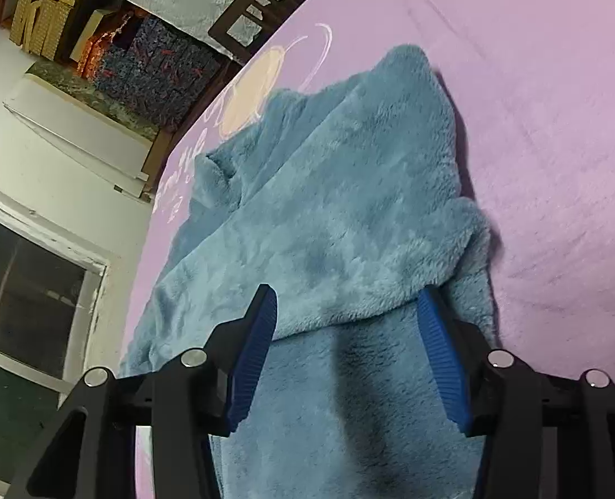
### Quick one: depth of the surface at (218, 463)? Reply in plain English.
The estimated depth of the surface at (218, 463) from the camera is 8.0 inches.

### From where the camera is, is the surface at (387, 357) the more distant one compared to the surface at (245, 260)?
no

### How far away does the surface at (160, 337) sit from the point where this was shot? Reply in plain English.
Seen from the camera, the surface at (160, 337) lies at a depth of 13.0 inches.

### Range to the surface at (86, 112)? Reply in plain English.
In this image, the depth of the surface at (86, 112) is roughly 49.4 inches.

### Estimate, in the real 3D scene, the distance from the surface at (218, 463) to the surface at (160, 337). Reply in plain English.
The vector from the surface at (218, 463) to the surface at (160, 337) has a length of 6.5 inches.

